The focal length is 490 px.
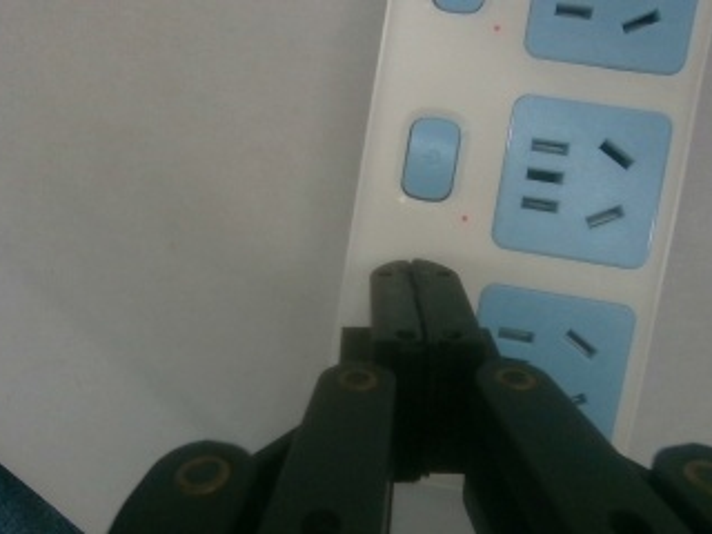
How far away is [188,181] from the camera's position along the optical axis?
0.142 m

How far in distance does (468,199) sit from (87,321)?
0.387ft

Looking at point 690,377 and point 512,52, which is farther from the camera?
point 690,377

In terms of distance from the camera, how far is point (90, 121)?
0.144 meters

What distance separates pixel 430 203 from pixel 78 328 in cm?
11.3

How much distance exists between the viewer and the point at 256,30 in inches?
5.44

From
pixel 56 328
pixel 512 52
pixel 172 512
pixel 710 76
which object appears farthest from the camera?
pixel 56 328

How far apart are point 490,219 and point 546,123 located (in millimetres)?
24

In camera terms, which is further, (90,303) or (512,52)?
(90,303)

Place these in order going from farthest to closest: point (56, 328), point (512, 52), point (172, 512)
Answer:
point (56, 328) → point (512, 52) → point (172, 512)

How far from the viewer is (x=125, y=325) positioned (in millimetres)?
147

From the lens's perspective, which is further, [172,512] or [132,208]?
[132,208]

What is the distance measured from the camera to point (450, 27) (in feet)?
0.347

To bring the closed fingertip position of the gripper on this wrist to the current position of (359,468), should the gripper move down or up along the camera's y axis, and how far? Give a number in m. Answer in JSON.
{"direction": "down", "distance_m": 0.016}

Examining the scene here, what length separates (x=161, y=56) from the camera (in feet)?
0.464

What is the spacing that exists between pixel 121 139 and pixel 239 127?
0.118 ft

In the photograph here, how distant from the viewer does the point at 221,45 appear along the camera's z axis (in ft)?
0.458

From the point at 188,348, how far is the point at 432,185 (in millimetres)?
88

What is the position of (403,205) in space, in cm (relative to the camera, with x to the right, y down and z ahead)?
(1.1, -1.4, 10.9)

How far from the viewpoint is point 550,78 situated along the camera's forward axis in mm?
104

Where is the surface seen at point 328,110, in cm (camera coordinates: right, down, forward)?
(-0.8, -4.5, 13.7)

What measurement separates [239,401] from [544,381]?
10.0cm

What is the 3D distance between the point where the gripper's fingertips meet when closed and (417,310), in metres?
0.030

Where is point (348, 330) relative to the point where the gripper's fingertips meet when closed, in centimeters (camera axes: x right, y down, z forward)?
(-1.3, 0.5, -2.3)

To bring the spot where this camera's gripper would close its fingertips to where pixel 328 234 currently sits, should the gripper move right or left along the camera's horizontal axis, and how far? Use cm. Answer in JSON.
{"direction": "left", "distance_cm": 1.9}

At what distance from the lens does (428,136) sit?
0.107 m

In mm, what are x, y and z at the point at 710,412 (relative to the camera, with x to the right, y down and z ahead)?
(99, 41, 132)
